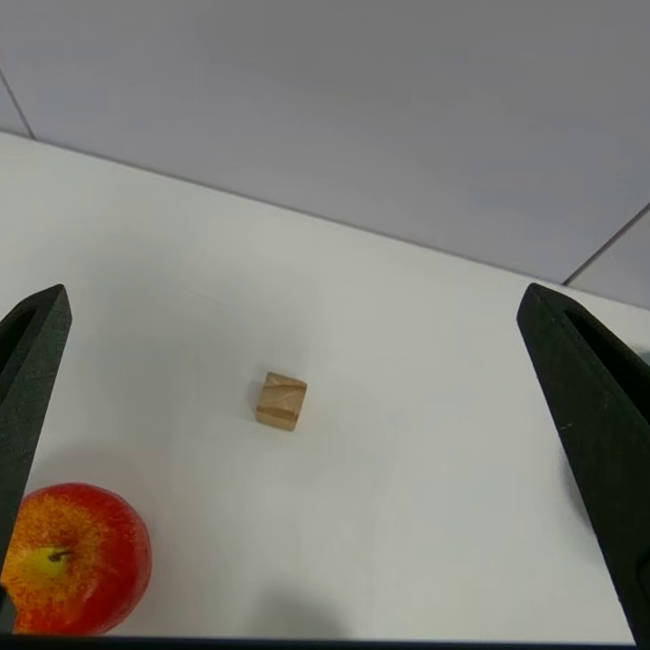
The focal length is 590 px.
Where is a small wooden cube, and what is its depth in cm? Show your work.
Location: (283, 391)
Endpoints: (273, 426), (288, 377)
Size in pixels = √((288 - 273)² + (426 - 377)²) = 51 px
Actual size ≈ 3.1 cm
Depth = focal length × actual size / size in pixels = 590 × 3.1 / 51 = 35.9 cm
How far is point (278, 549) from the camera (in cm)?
33.9
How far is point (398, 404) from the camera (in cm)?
37.2
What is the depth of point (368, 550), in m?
0.338
